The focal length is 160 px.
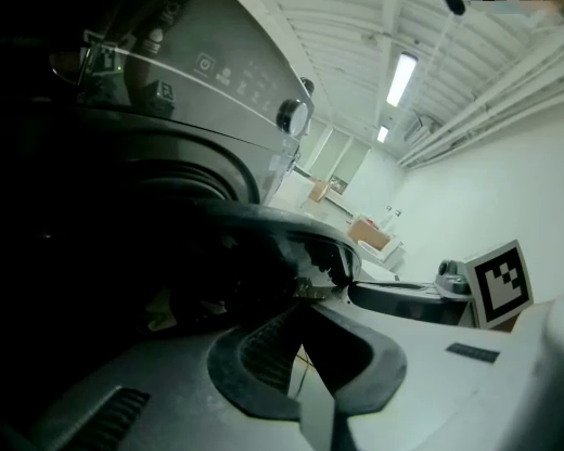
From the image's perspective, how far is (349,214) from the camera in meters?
5.024

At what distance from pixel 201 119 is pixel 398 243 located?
2.413 m

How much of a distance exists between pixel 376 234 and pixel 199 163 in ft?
8.766

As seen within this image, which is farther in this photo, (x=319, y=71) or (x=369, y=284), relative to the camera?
(x=319, y=71)

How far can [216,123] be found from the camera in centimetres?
15.9

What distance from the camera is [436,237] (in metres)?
1.462

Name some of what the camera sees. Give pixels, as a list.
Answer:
- door (273,231)

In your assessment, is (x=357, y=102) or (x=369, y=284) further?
(x=357, y=102)

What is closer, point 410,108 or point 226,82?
point 226,82

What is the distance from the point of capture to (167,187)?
17.1 cm

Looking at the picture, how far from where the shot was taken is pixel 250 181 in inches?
11.42

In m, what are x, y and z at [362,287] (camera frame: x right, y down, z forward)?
(0.094, 0.075, 0.173)

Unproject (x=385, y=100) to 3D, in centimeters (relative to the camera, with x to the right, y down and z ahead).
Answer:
(178.7, -222.7, 210.8)

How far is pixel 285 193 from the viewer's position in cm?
349.8

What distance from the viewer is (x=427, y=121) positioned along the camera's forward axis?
6.235 ft

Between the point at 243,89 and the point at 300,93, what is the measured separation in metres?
0.144

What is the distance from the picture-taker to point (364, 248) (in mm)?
2080

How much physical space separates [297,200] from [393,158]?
353.7 cm
